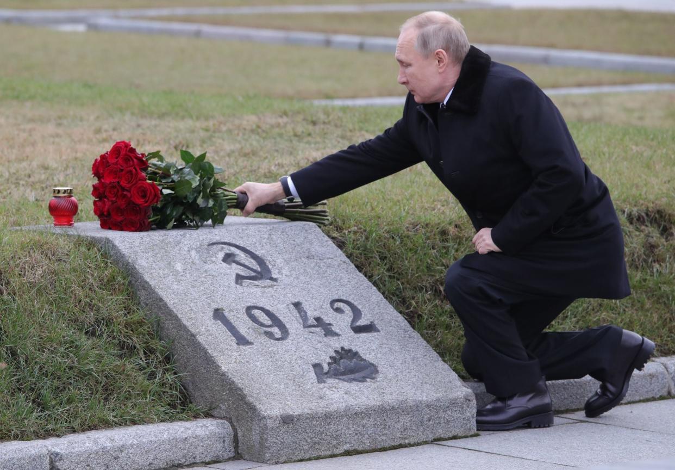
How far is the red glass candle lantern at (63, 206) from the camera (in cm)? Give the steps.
Opposite edges: (63, 186), (63, 226)
Real size ≈ 17.3 cm
Size in pixels = 226 - 186 = 40 px
Focal length ≈ 1850 px
Distance from the camera = focal length · real size / size in pixels = 1850 · 17.3 / 40 = 800.1 cm
